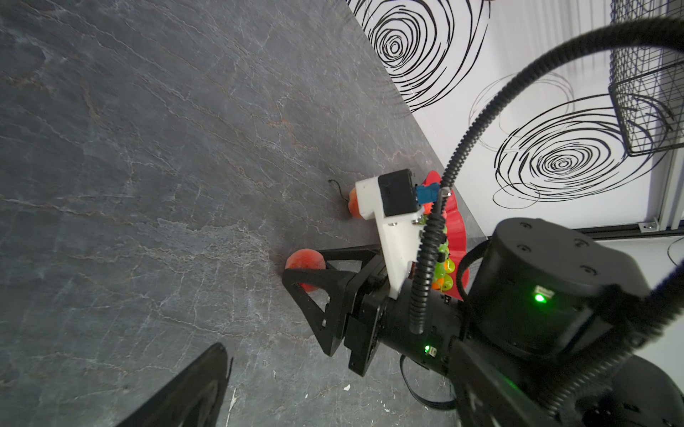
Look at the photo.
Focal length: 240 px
Taken left-right from the claw, the loose peach seen at (305, 261) is located 32 millimeters left.
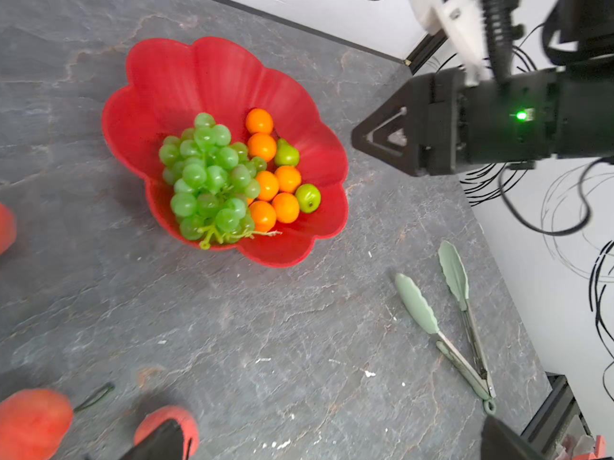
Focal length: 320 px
Taken left-right from the claw, the fruit bowl seen at (216, 75) is located 129 millimeters left.
